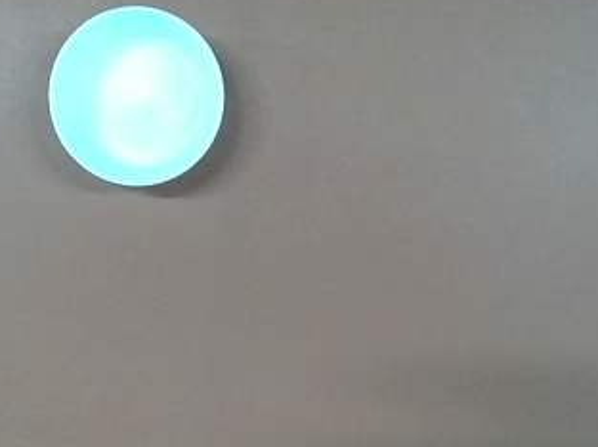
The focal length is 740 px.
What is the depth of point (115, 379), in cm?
57.6
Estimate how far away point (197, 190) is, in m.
0.554
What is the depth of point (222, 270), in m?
0.561
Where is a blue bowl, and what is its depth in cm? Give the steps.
Position in the image: (134, 86)
Edge pixels: (137, 6), (137, 186)
Span in the image = 186 − 6 = 180 px
True span ≈ 12.2 cm
Distance from the camera = focal length × true span ÷ span in the image = 740 × 12.2 ÷ 180 = 50.2 cm
